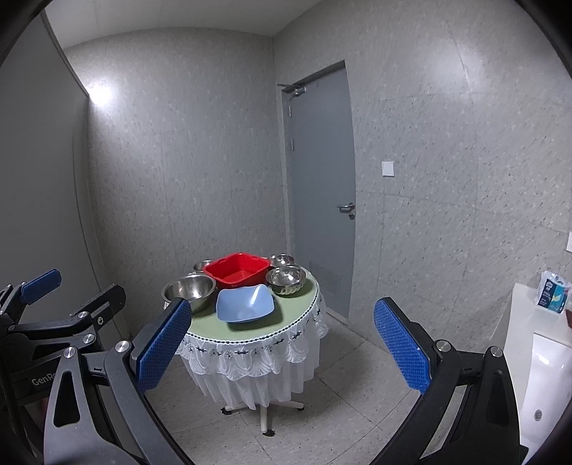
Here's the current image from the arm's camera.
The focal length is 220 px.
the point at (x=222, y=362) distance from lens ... 23 inches
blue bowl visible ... YES
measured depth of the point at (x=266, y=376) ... 25 inches
